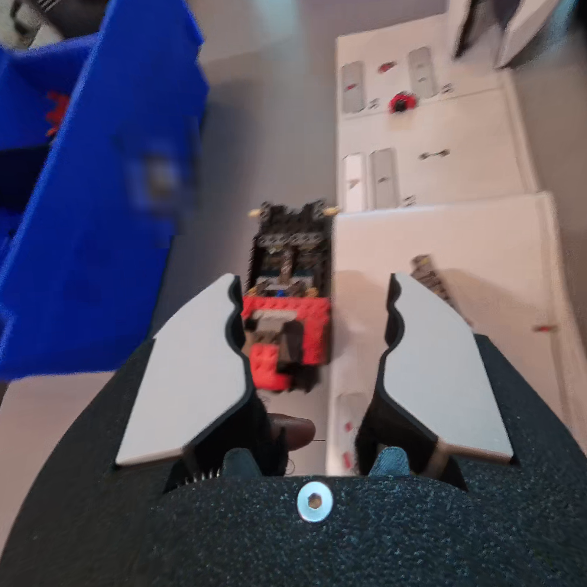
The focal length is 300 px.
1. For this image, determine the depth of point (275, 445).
The camera is 16.7 cm from point (275, 445).
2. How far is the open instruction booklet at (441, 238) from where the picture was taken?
Roughly 18.2 cm.
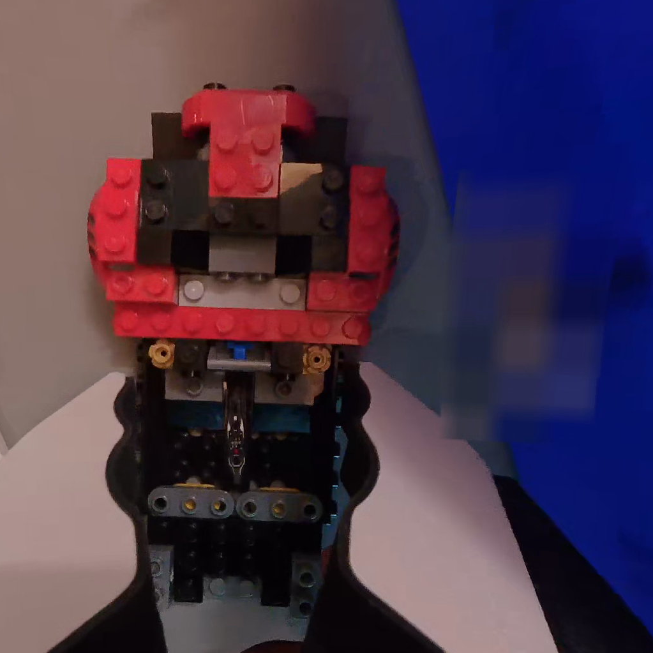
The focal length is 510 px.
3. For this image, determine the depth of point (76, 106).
The camera is 14.2 cm from point (76, 106).
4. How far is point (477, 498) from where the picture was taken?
Roughly 8.7 cm.
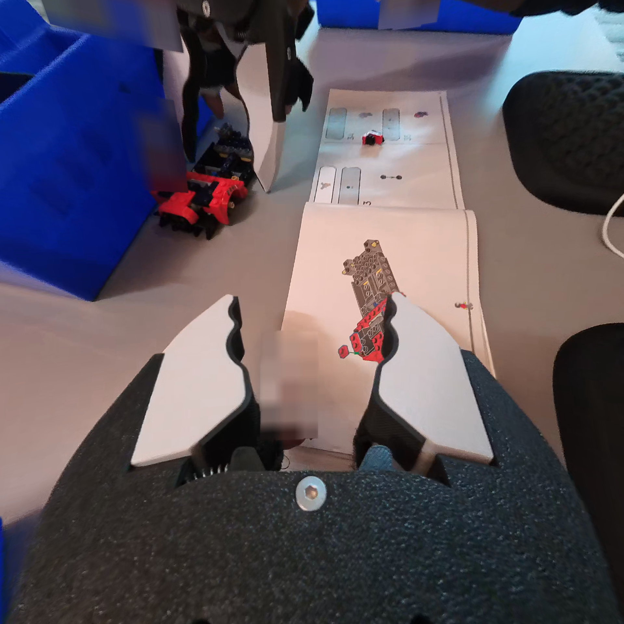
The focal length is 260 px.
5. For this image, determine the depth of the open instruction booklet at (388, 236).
The camera is 20.1 cm from the open instruction booklet at (388, 236).
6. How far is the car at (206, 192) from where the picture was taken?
Roughly 20.7 cm.
